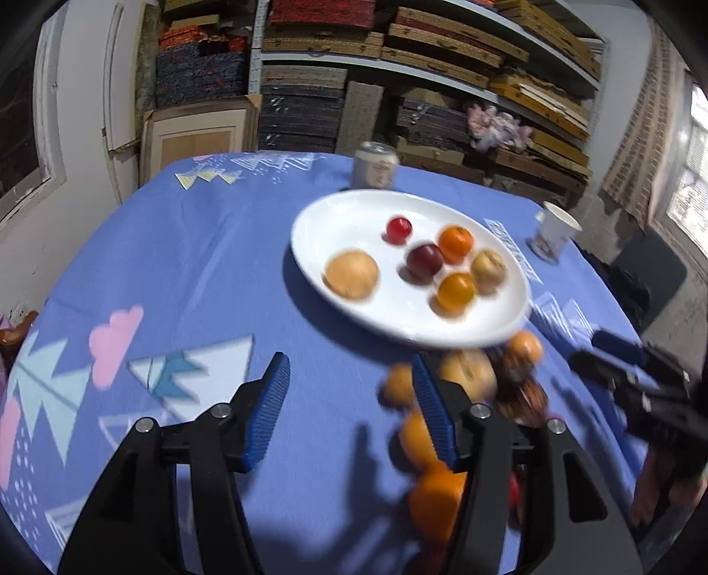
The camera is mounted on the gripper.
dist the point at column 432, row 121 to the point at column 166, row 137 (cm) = 129.5
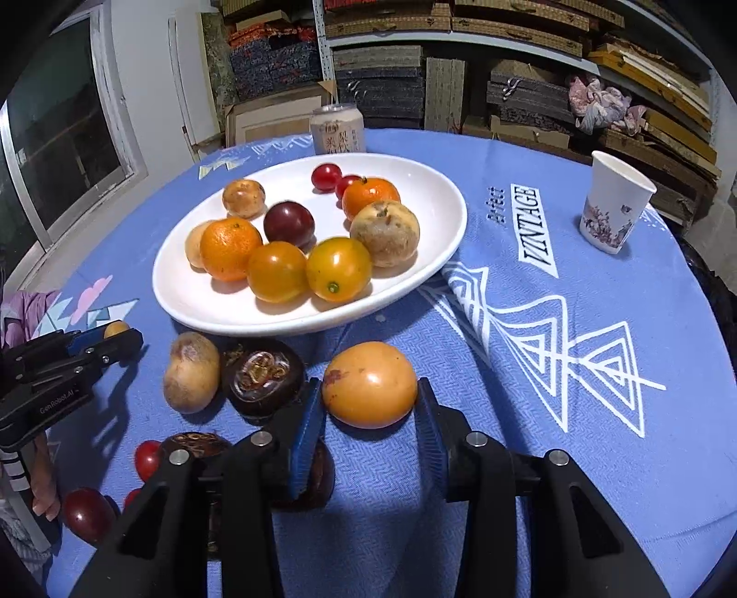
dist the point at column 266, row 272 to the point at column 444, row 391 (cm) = 11.6
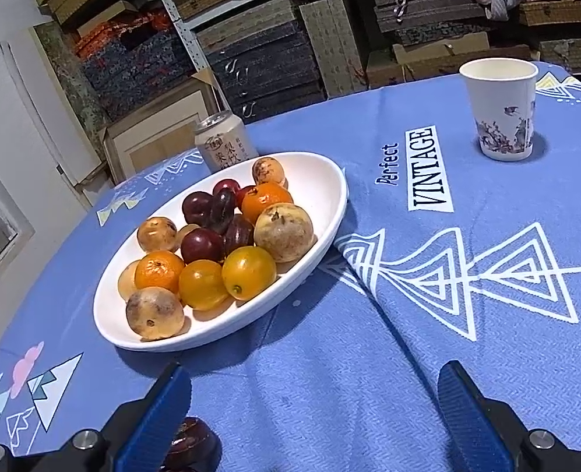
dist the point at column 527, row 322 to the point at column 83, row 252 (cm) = 59.0
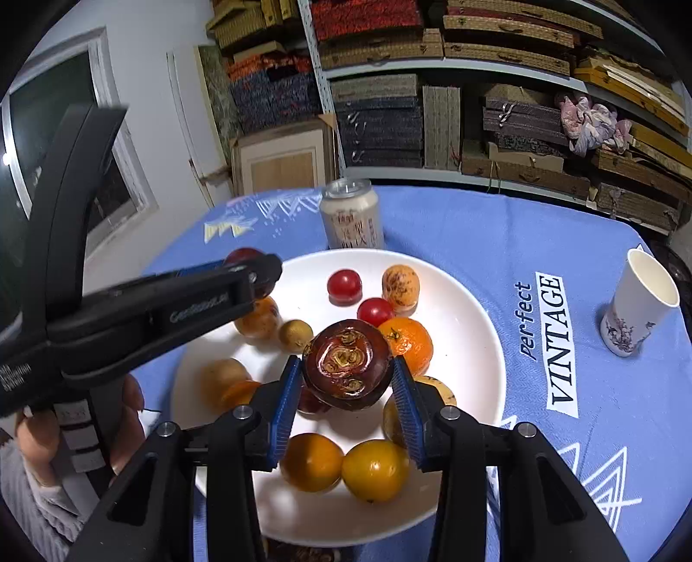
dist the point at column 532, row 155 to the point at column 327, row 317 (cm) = 111.9
